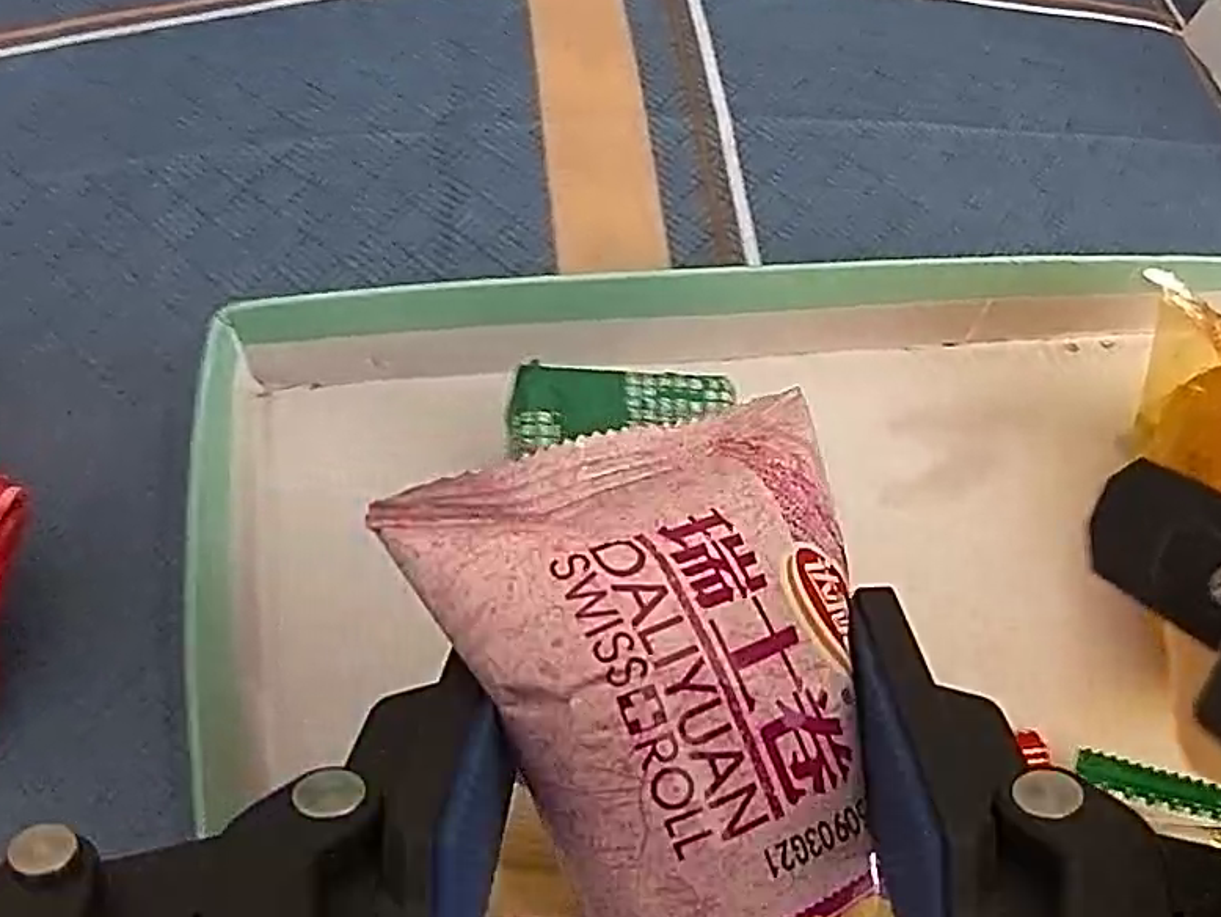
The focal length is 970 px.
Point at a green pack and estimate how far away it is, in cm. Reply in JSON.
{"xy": [617, 398], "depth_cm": 17.1}
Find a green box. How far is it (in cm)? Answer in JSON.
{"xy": [776, 283], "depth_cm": 19.2}
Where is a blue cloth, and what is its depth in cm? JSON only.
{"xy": [303, 138], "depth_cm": 21.7}
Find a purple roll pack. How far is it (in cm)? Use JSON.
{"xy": [681, 751], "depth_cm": 9.2}
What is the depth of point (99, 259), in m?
0.193
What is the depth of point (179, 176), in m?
0.206
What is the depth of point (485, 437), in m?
0.191
